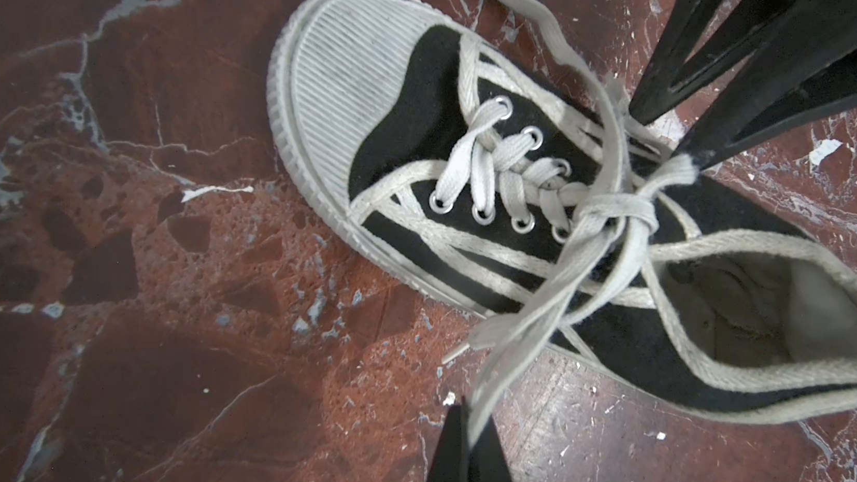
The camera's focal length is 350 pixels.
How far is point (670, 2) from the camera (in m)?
0.198
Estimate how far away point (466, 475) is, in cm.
7.0
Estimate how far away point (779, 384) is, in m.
0.112
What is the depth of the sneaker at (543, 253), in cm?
11.4
